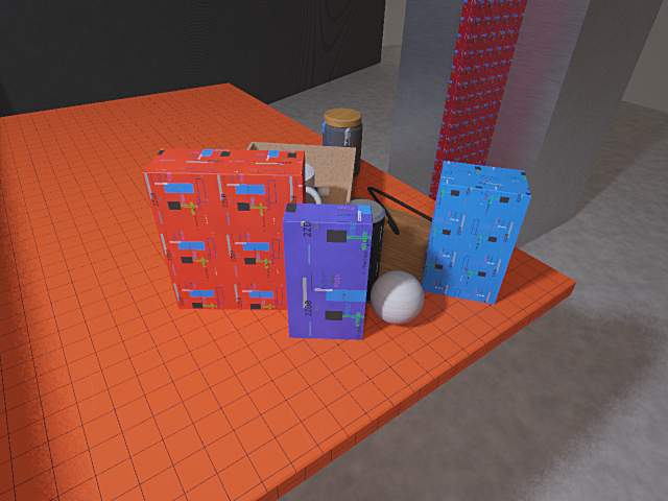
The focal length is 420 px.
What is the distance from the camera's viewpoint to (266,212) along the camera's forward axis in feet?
1.519

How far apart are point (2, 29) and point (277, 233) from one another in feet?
8.202

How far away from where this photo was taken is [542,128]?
5.644 feet

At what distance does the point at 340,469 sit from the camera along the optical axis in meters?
1.228

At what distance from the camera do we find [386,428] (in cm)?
133.4

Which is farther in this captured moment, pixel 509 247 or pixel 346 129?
pixel 346 129

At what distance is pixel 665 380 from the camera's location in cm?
150.7

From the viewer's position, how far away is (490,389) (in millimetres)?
1458

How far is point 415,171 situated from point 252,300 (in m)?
2.013

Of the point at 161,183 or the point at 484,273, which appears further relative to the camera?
the point at 484,273

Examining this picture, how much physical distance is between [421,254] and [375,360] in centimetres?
22.5

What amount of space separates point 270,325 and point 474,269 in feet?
0.885

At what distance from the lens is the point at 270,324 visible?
53.2 centimetres

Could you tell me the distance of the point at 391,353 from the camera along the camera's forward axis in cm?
49.9

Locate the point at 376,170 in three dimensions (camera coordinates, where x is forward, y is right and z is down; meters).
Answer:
(0.891, 0.089, -0.168)

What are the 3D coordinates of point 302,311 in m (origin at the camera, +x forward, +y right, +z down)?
(0.487, -0.037, 0.070)

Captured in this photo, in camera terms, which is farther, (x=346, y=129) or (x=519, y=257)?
(x=346, y=129)
